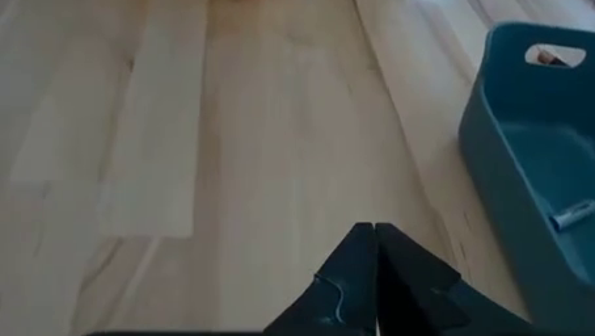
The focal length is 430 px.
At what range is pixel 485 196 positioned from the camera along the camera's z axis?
251 millimetres

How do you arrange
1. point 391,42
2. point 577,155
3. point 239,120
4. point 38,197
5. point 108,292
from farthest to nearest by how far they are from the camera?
point 391,42 → point 577,155 → point 239,120 → point 38,197 → point 108,292

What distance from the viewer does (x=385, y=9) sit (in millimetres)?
407

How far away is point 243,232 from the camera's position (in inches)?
8.84

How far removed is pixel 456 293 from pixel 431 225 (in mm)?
186

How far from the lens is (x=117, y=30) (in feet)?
1.051

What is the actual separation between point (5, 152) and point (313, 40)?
0.743ft

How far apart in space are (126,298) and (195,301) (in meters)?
0.030

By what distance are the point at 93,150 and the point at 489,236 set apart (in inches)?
9.15

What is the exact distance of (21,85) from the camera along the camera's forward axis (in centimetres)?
27.0

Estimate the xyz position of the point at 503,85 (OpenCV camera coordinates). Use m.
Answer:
(0.145, -0.057, 0.288)

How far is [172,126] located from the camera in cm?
26.7

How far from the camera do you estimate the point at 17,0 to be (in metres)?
0.325

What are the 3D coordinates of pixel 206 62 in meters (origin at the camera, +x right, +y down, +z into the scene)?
(-0.065, -0.076, 0.312)

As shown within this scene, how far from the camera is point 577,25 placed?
1.511 feet

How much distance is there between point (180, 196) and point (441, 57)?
25.7 centimetres

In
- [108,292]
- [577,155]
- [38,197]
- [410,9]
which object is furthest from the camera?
[410,9]

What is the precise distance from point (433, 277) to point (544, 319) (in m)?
0.169

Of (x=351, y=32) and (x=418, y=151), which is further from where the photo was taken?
(x=351, y=32)

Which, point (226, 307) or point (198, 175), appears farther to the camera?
point (198, 175)

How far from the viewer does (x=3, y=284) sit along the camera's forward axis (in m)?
0.191

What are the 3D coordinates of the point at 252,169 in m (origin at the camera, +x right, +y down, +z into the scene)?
(-0.026, 0.001, 0.253)

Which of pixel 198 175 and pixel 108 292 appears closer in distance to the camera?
pixel 108 292
